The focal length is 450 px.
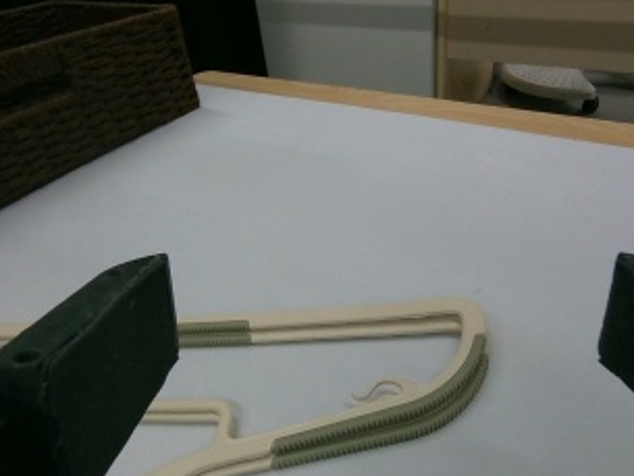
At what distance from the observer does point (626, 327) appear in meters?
0.082

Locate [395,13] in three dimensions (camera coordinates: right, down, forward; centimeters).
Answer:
(25.9, -73.2, 145.7)

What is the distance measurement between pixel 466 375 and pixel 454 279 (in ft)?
0.258

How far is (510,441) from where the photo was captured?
7.78 inches

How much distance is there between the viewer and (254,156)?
1.494ft

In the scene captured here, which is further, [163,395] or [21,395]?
[163,395]

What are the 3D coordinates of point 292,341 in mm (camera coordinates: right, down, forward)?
(-14, 60, 264)

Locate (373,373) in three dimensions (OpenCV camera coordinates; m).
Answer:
(0.030, 0.072, 0.239)

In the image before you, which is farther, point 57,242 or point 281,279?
point 57,242

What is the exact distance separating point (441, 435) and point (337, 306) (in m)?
0.099

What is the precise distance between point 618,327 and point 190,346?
9.28 inches

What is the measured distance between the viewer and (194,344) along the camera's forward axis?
272mm

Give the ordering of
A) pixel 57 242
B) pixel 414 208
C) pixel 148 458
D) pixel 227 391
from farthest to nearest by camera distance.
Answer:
pixel 57 242, pixel 414 208, pixel 227 391, pixel 148 458

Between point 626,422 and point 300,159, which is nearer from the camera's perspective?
point 626,422

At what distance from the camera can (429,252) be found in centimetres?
30.6

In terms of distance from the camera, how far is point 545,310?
251mm

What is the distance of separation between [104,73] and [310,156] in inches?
9.21

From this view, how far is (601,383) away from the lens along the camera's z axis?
211 millimetres

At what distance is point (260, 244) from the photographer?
34.2 centimetres

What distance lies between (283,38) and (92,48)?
4.675ft

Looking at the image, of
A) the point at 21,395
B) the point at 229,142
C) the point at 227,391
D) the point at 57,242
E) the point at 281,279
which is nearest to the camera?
the point at 21,395

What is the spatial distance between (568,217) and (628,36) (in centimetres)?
118.6

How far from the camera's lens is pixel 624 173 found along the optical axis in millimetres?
342
